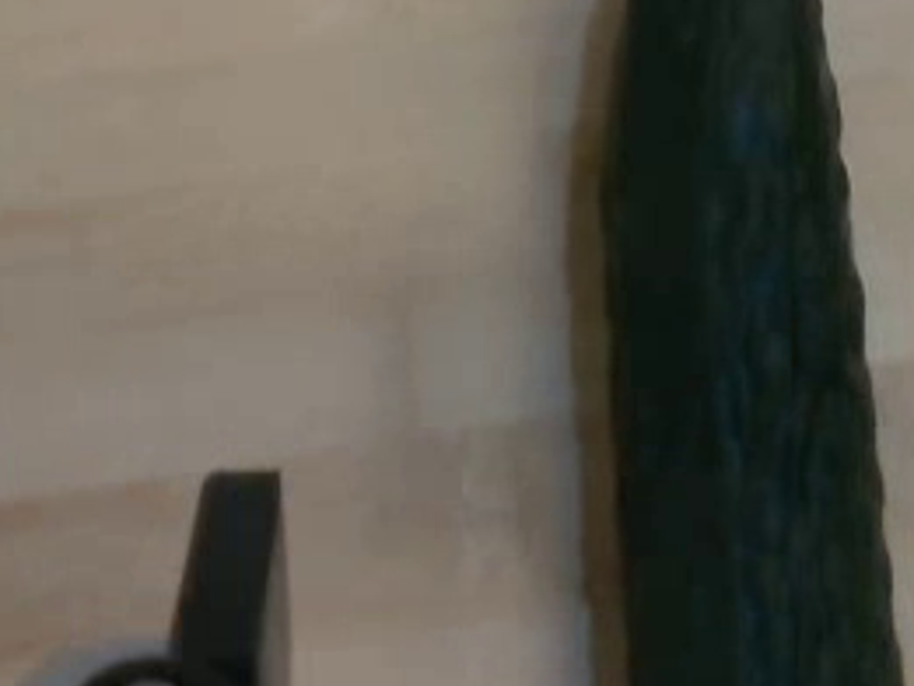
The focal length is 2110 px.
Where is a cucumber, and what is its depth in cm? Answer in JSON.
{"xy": [758, 593], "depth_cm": 27.3}
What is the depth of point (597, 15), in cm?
35.0
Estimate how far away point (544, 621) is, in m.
0.31
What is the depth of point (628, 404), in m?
0.29
